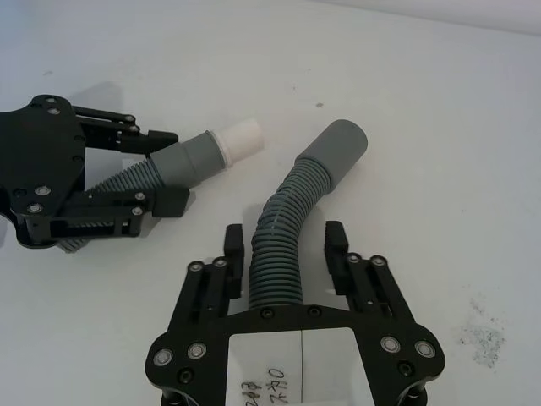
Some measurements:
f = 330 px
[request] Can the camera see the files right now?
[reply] No.
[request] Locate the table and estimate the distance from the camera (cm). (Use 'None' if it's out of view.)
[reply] (478, 339), 14.4 centimetres
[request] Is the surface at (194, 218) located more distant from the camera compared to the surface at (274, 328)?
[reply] Yes.
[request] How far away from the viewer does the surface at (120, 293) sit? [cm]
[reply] 16.6
